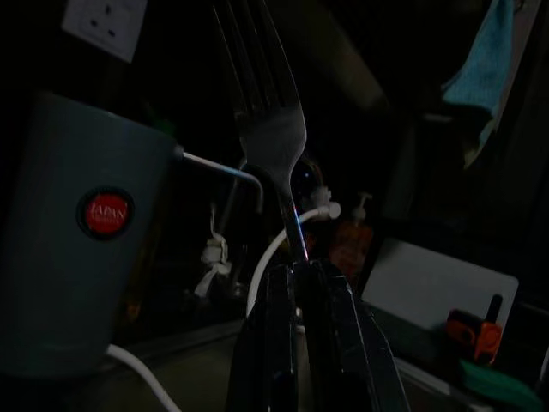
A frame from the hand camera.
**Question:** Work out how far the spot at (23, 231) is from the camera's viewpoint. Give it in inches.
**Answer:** That's 10.7 in.

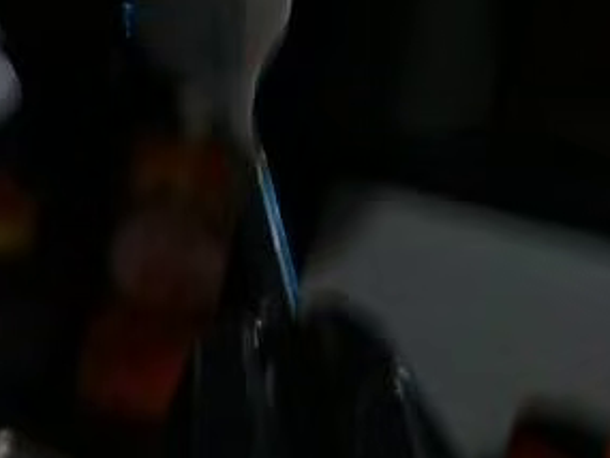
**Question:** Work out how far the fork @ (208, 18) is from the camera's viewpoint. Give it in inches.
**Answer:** That's 4.7 in.

